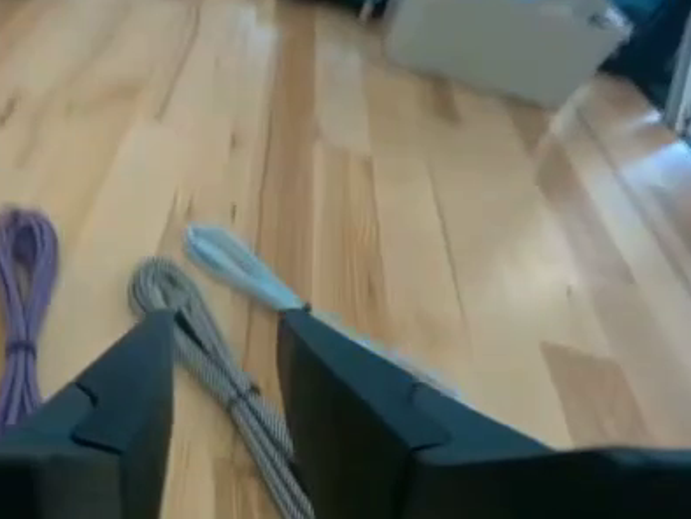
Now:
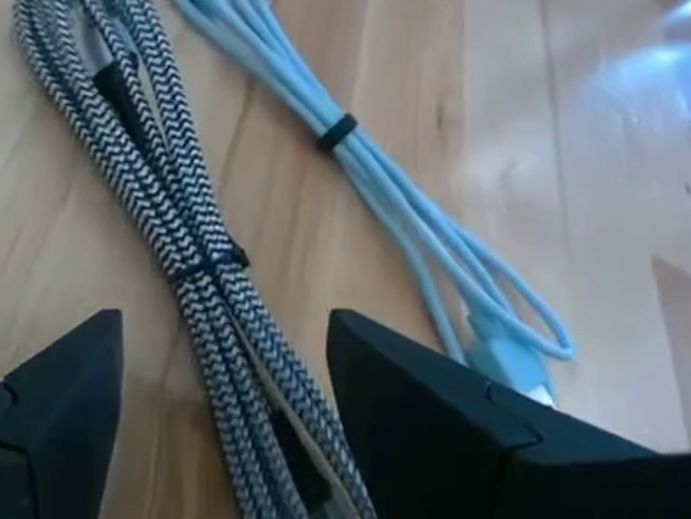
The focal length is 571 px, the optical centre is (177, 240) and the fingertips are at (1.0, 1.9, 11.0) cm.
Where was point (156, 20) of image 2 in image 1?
[198, 288]
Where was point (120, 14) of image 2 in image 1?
[181, 289]
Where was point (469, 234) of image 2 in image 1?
[391, 354]
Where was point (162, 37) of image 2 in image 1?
[202, 296]
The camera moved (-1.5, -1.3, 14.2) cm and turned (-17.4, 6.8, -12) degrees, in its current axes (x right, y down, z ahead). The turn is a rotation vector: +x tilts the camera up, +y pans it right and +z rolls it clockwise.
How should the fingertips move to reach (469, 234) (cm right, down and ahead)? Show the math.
In image 1: (391, 354)
Lens distortion: small
With the camera's turn undone = (391, 354) rotated by (17.4, -6.8, 12) degrees = (304, 212)
Parallax in x = 304 - 469 = -165 px
Pixels from centre = 304 - 177 = 127 px
Depth = (focal length × move right - pixels from centre × move ahead) / parallax = (571 × (-1.5) - 127 × 14.2) / (-165) = (-856.5 - 1803.4) / (-165) = -2659.9 / (-165) = 16.1 cm
Right of the camera = (x - centre x) × depth / focal length = (469 - 177) × 16.1 / 571 = 8.2 cm
Down from the camera = (y - centre y) × depth / focal length = (234 - 240) × 16.1 / 571 = -0.2 cm
From the fingertips = (right, down, depth) - fingertips = (8.2, -0.2, 16.1) - (1.0, 1.9, 11.0) = (7.2, -2.1, 5.1) cm
Between the fingers? no
